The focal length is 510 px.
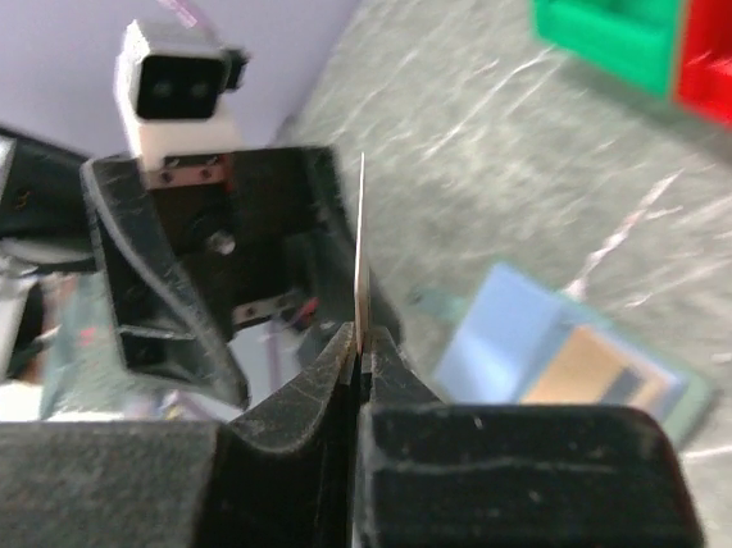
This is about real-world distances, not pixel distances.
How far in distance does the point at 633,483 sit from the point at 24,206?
0.31 metres

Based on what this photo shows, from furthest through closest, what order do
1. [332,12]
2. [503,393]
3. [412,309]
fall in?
1. [332,12]
2. [412,309]
3. [503,393]

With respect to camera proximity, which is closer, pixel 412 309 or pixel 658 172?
pixel 658 172

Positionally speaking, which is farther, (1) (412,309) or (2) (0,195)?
(1) (412,309)

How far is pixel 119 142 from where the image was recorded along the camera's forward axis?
2.280ft

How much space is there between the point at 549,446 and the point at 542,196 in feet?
1.05

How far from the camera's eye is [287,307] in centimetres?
29.6

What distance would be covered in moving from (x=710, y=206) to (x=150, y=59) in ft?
0.90

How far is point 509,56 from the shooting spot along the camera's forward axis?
385mm

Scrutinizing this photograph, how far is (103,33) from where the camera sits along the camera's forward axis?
600 millimetres

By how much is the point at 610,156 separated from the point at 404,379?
255 millimetres

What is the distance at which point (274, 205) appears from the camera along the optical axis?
27.7 centimetres

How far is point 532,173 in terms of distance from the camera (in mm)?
339

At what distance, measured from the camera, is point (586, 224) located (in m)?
0.29

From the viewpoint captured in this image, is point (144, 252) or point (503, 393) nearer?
point (144, 252)

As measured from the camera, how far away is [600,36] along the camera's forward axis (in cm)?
26.5

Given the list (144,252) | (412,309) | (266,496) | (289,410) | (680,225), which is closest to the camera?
(266,496)

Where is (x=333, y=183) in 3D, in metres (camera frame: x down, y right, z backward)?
(-0.051, -0.018, -0.284)

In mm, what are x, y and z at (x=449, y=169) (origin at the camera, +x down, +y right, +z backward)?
(-86, 69, -411)

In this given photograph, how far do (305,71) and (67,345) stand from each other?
0.56 metres

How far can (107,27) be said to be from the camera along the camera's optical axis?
0.60 metres

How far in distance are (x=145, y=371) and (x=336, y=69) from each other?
0.51 metres

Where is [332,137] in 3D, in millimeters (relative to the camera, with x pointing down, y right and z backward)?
(-162, -39, -600)
